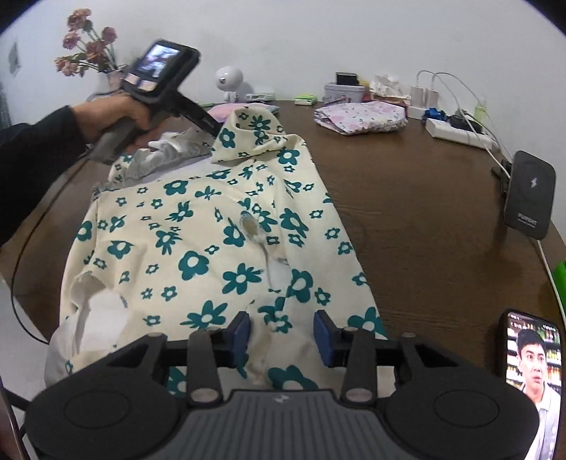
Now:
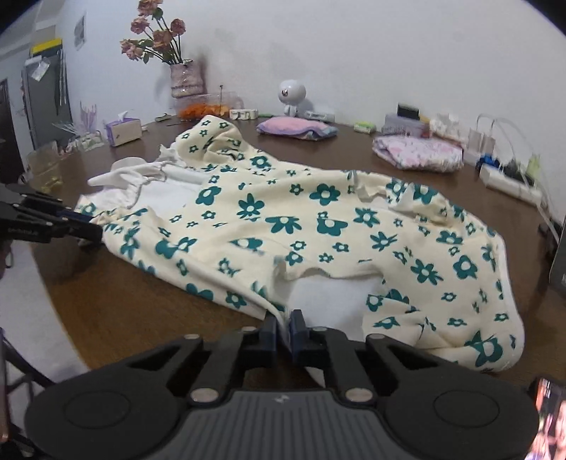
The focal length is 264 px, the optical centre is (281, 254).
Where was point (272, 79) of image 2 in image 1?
[207, 69]
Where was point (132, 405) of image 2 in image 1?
on the gripper
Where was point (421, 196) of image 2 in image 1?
moved
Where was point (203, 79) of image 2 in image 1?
hidden
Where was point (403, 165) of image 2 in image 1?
[346, 131]
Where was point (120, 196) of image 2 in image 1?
hidden
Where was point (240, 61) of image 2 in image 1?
hidden
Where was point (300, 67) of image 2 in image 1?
[234, 52]
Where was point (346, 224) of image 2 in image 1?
moved
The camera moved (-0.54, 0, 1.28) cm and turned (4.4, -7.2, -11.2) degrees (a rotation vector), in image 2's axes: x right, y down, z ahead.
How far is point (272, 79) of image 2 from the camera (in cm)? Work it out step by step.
Same point in image 1: (207, 69)
Lens distortion: too large to triangulate
Depth by eye ≈ 75.5 cm
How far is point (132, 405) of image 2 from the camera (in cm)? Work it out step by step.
Same point in image 1: it moves with the camera, so can't triangulate
Depth by eye ≈ 4.6 cm
